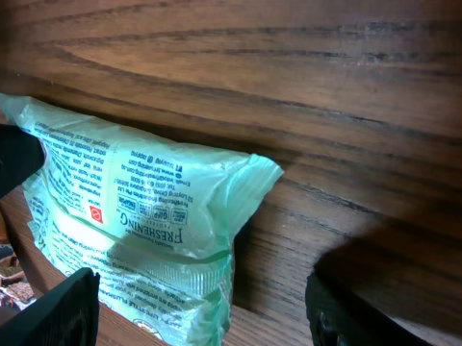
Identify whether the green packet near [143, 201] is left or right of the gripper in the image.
left

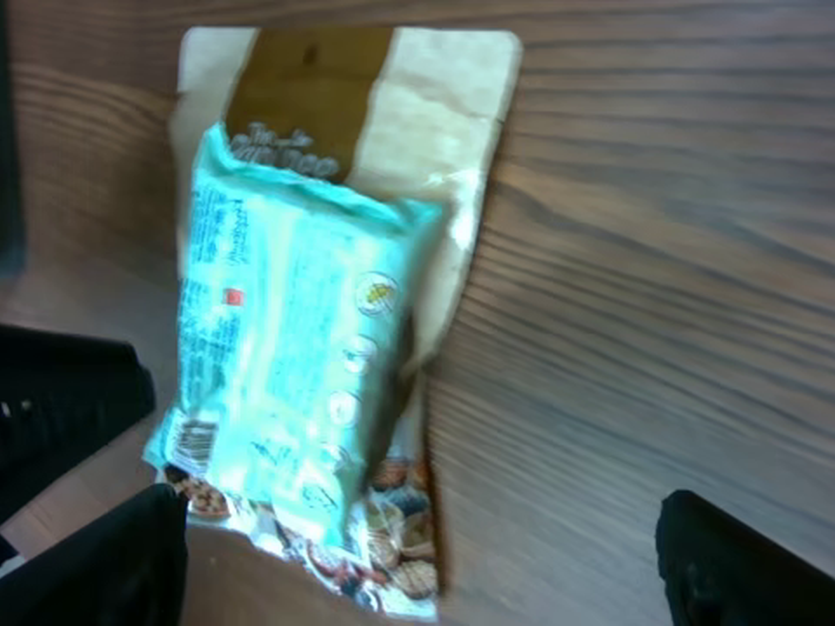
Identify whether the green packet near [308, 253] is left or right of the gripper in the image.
left

